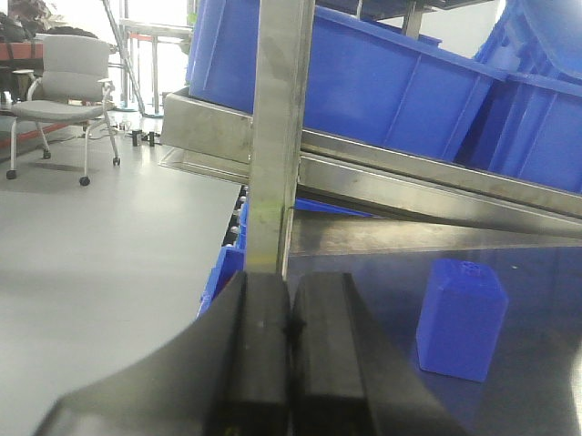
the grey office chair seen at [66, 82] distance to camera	296 centimetres.
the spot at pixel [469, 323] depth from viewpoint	31 centimetres.
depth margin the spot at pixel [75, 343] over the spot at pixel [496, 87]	72 centimetres.
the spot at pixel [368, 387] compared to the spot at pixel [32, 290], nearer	The spot at pixel [368, 387].
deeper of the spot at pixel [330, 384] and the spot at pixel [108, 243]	The spot at pixel [108, 243].
